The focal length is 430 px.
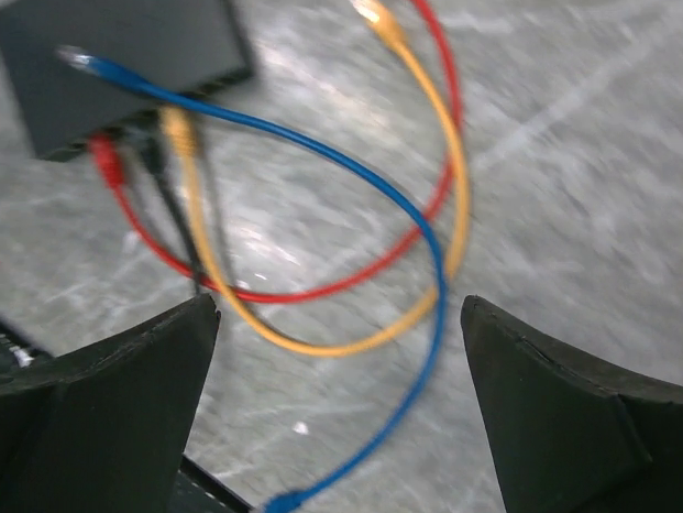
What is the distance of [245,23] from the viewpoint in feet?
0.91

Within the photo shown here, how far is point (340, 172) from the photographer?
275 millimetres

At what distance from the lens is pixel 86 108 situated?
0.913 feet

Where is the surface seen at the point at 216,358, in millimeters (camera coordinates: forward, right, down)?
(306, -88, 71)

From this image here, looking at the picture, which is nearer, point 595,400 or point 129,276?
point 595,400

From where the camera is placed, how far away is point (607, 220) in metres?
0.25

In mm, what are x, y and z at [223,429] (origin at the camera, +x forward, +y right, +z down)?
(310, -84, 123)

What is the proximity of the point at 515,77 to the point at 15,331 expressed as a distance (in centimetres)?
40.0

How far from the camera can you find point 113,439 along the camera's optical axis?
0.291 ft

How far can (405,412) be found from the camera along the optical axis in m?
0.28

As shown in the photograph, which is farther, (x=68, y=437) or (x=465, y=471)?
(x=465, y=471)

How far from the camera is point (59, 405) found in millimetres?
73

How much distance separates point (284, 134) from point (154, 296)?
14.8 cm

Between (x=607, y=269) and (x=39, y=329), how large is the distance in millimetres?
400

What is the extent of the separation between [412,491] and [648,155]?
253mm

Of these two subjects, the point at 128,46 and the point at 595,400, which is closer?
the point at 595,400

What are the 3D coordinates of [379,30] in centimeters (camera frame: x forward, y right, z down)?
(24.6, 2.2, -13.0)

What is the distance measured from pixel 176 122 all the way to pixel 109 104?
0.04 m

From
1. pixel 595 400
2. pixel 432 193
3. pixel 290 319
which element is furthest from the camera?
pixel 290 319

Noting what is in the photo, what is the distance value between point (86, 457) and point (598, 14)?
30.2 cm

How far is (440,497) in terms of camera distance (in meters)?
0.28

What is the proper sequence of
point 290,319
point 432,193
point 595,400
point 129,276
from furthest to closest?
point 129,276, point 290,319, point 432,193, point 595,400

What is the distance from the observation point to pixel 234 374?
0.30 m
